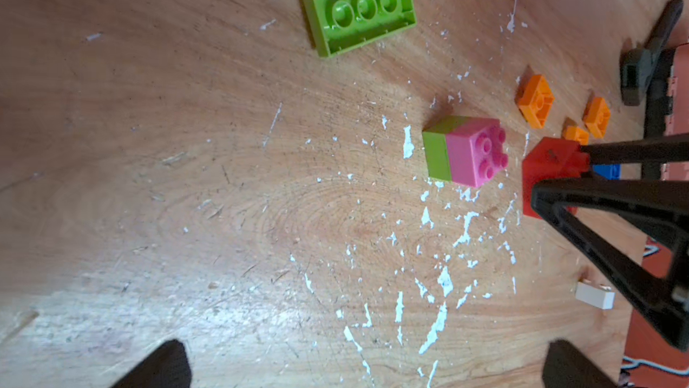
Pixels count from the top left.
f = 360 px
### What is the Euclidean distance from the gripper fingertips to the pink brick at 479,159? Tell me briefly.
About 150 mm from the pink brick at 479,159.

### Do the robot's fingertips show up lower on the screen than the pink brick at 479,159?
Yes.

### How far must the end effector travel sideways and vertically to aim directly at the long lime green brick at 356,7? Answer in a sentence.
Move 4 mm to the left and 66 mm up.

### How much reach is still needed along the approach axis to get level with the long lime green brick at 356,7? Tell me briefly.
Approx. 133 mm.

